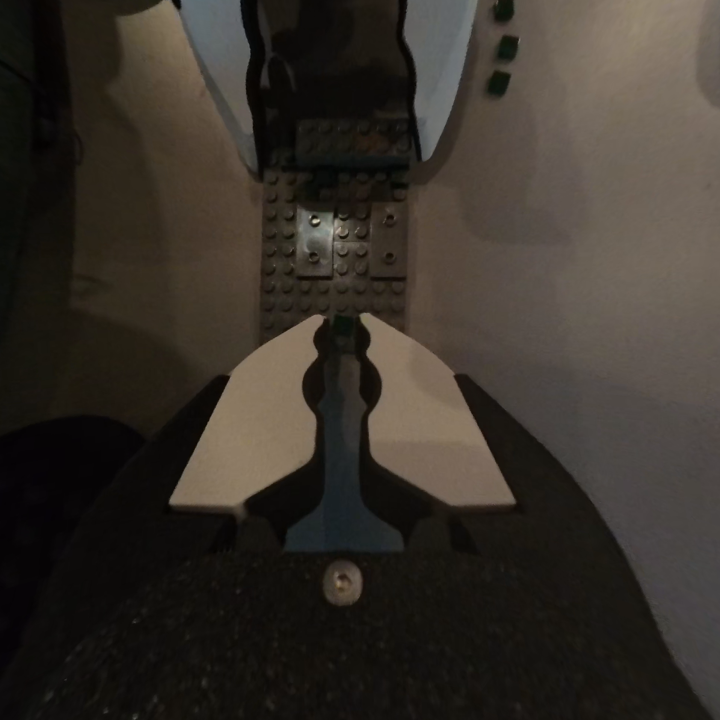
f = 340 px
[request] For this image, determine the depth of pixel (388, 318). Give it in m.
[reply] 0.151 metres or so.
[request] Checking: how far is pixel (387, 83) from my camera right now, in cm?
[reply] Approximately 15.5 centimetres.
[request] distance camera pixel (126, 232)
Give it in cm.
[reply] I'd say 15.3 centimetres.
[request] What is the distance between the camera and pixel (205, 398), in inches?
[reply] Maybe 3.4 inches.
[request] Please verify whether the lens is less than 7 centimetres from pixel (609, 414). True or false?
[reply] False.
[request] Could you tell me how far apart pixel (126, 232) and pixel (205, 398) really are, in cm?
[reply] Looks like 12.0 centimetres.
